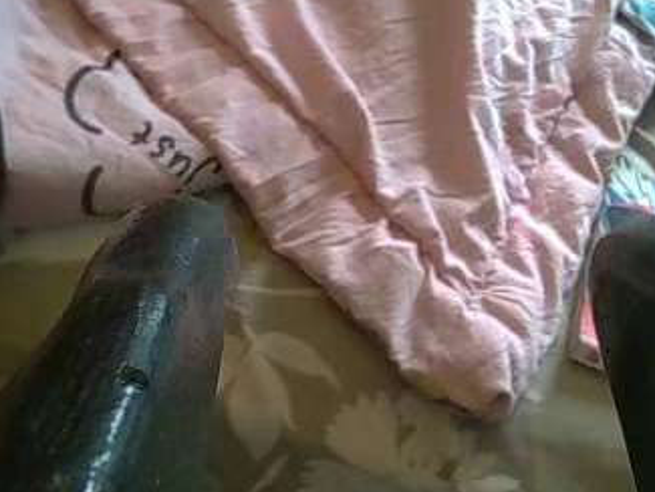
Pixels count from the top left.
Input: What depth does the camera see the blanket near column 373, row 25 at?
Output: Its depth is about 46.3 centimeters.
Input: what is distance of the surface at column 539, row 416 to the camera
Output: 38.8 centimeters from the camera.
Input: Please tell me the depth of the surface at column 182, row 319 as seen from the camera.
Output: The surface at column 182, row 319 sits about 7.4 centimeters away.
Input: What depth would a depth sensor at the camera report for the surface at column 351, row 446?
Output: Close to 38.4 centimeters.
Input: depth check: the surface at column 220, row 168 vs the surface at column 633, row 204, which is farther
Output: The surface at column 633, row 204, it's more distant.
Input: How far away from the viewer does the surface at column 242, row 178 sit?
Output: Roughly 39.8 centimeters.
